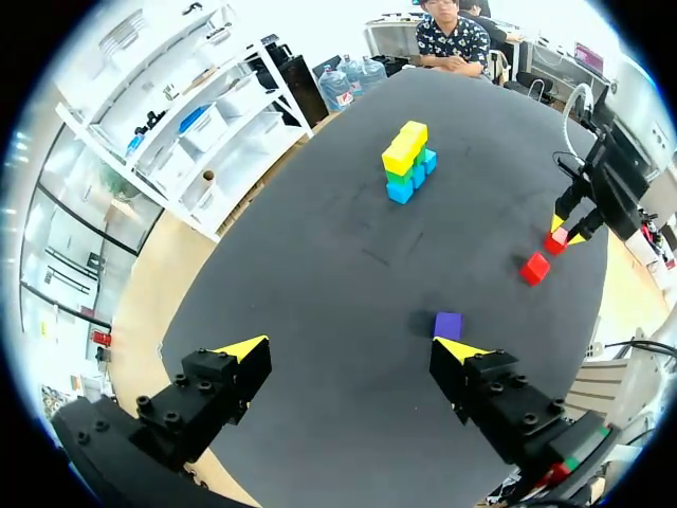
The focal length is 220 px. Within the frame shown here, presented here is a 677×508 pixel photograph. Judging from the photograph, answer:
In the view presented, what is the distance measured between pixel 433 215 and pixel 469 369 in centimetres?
27.9

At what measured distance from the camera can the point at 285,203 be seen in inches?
16.22

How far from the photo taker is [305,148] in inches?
18.45

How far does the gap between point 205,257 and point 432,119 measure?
1.72m

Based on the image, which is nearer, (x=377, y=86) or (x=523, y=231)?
(x=523, y=231)

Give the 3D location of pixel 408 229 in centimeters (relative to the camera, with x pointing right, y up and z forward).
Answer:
(8.8, 4.4, 31.6)

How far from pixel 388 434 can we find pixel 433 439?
5.8 cm

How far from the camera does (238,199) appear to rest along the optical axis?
1409 millimetres

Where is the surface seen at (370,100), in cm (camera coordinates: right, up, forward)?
(6.0, 43.3, 49.4)

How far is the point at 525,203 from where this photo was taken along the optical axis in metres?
0.27

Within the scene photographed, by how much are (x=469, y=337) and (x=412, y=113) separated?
0.47m

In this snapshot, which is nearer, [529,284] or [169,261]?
[529,284]

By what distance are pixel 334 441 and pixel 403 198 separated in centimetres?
36.6

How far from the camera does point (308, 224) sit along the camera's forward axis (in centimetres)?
37.3

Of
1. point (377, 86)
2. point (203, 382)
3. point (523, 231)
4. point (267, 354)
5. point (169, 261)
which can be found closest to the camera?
point (203, 382)

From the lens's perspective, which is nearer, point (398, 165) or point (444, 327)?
point (444, 327)

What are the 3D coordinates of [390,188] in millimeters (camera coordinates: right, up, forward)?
(63, 105, 321)

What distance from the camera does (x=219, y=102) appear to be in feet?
3.28

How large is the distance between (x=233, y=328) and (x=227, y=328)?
0.01 metres

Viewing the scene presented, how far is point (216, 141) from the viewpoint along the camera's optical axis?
3.561 feet

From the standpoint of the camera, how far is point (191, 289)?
408 millimetres

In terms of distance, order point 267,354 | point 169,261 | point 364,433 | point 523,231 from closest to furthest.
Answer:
point 267,354
point 364,433
point 523,231
point 169,261

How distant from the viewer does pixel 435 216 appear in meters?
0.31
